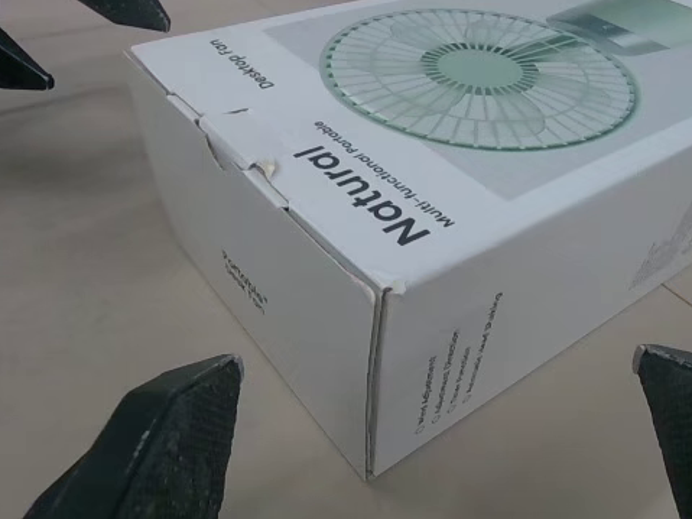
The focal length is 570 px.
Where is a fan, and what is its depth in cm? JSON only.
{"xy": [461, 77], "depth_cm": 20.8}
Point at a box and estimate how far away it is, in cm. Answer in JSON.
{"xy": [424, 185], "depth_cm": 16.2}
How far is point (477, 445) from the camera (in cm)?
20.7
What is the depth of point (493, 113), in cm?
19.3
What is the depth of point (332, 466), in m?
0.197
